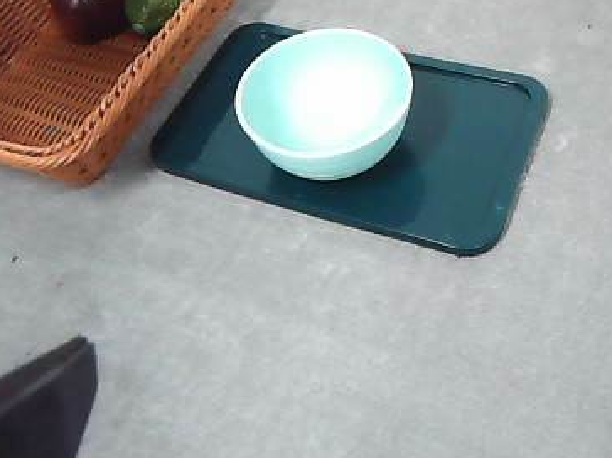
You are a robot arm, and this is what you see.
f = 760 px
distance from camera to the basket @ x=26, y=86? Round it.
Around 63 cm.
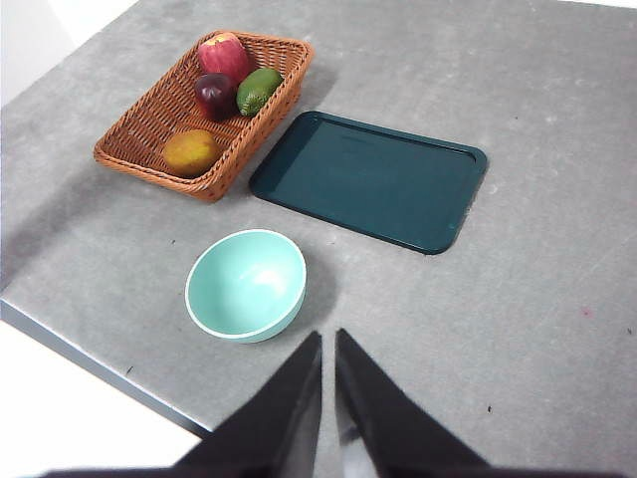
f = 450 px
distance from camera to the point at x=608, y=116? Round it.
Around 56 cm.
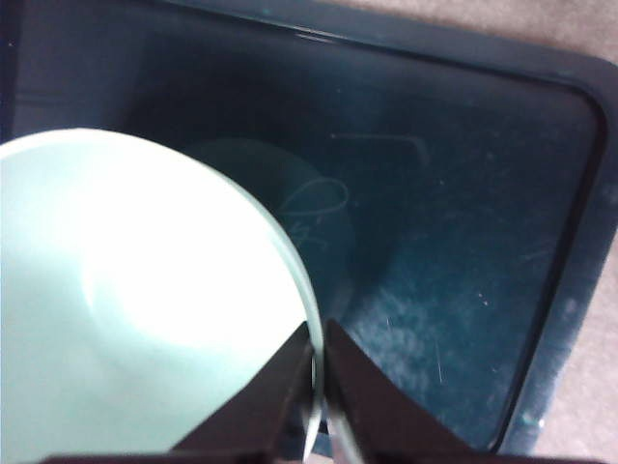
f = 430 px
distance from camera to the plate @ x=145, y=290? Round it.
Around 16 cm.
